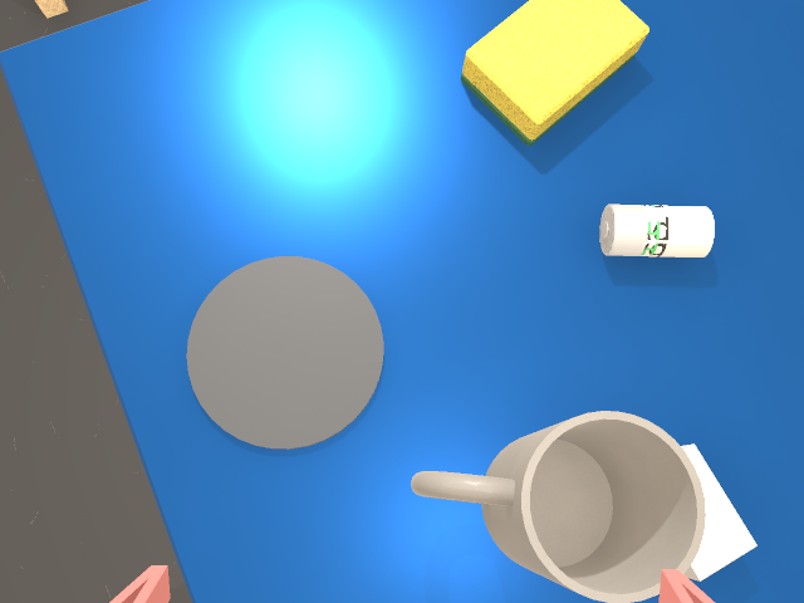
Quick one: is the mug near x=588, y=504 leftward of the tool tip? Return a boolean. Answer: false
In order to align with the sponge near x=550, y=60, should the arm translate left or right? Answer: right
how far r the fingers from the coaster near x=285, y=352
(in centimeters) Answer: about 22.6 centimeters
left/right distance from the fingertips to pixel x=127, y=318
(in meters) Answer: left 0.143 meters
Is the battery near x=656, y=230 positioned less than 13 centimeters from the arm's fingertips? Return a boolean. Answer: false
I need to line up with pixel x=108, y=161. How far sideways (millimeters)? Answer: left 161 millimeters
